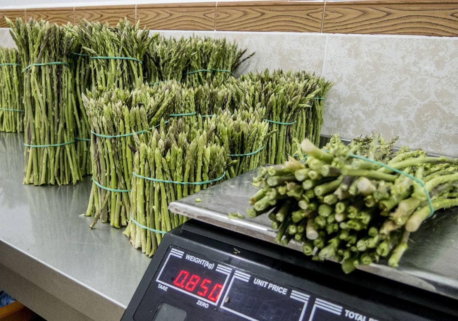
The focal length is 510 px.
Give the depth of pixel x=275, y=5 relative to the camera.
Approx. 0.984 metres
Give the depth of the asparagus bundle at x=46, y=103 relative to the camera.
Approx. 0.827 metres
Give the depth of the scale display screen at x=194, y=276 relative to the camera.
Approx. 0.455 metres
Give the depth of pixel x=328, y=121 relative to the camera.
Approx. 0.982 metres
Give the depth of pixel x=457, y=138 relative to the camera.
Approx. 0.846 metres
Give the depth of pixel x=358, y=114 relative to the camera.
Approx. 0.937 metres
